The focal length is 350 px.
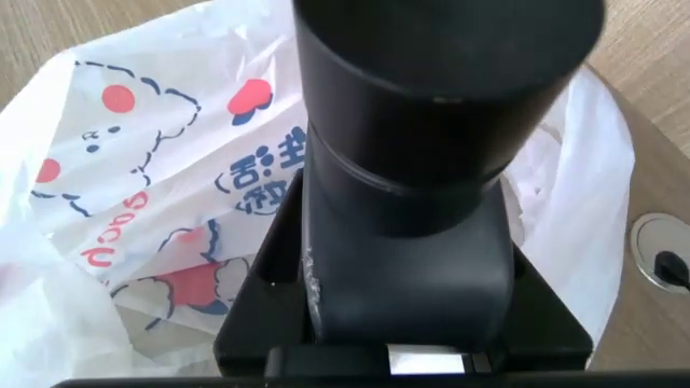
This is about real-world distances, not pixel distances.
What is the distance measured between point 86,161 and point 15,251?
0.04 m

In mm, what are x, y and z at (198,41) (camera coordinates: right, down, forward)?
(-65, -67, 156)

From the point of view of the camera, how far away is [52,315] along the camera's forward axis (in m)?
0.16

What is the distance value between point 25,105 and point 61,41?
0.21m

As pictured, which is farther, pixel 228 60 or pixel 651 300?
pixel 651 300

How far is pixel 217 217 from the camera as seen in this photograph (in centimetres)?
22.0

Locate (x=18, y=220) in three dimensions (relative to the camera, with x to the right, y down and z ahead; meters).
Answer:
(-0.119, 0.011, 0.128)

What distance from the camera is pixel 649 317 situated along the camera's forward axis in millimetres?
234

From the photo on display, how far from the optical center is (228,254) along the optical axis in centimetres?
22.4

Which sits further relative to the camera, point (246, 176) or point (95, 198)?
point (246, 176)

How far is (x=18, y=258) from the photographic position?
5.33 inches

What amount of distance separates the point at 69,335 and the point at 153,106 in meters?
0.12

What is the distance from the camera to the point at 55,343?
0.16m

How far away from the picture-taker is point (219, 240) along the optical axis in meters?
0.22

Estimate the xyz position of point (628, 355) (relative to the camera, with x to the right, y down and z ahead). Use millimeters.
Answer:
(184, 106, 225)

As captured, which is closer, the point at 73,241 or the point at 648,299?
the point at 73,241

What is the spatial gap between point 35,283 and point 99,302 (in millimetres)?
34

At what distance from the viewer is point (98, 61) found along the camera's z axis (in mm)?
129

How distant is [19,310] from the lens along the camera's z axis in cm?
14.5

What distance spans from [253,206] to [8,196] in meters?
0.12
